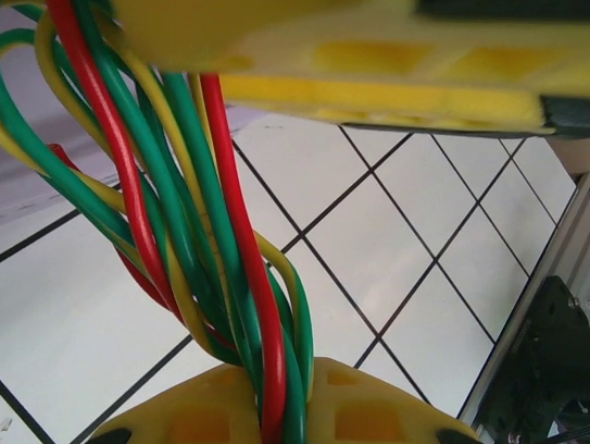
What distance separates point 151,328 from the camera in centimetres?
24.9

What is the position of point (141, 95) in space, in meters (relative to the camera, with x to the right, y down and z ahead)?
(-0.024, -0.020, 0.066)

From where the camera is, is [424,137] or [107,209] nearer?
[107,209]

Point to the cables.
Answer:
(216, 276)

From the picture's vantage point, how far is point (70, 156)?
0.816 ft

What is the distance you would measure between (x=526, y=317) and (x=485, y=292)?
0.058 meters

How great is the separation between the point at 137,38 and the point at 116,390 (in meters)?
0.232

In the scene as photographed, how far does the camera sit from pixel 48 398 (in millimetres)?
213

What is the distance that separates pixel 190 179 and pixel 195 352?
0.701 feet

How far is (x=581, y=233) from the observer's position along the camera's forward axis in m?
0.540

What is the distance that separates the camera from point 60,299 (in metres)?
0.228

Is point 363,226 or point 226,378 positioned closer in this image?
point 226,378

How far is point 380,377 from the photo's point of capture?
1.069ft

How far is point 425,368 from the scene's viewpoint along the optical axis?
1.153 ft

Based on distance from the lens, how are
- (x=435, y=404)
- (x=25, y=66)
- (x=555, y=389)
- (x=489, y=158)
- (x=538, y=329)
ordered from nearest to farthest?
(x=25, y=66) → (x=435, y=404) → (x=555, y=389) → (x=538, y=329) → (x=489, y=158)

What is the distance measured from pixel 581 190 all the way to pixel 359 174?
0.377 meters

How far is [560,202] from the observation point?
1.759ft

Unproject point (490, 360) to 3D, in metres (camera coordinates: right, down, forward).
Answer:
(0.177, 0.126, 0.394)
